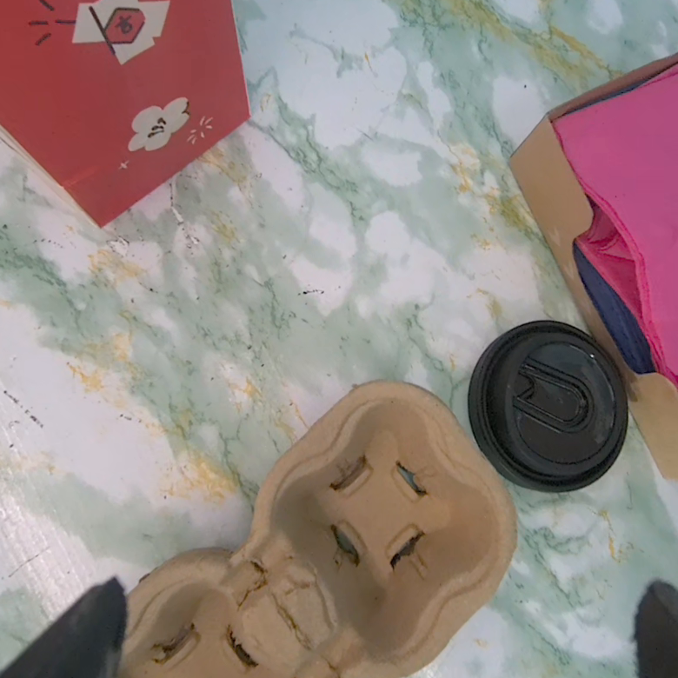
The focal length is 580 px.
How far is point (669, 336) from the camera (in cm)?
31.6
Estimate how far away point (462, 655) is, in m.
0.313
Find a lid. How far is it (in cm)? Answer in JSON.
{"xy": [548, 390], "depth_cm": 33.0}
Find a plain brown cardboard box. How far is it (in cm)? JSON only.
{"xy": [559, 202], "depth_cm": 34.1}
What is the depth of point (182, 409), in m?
0.317
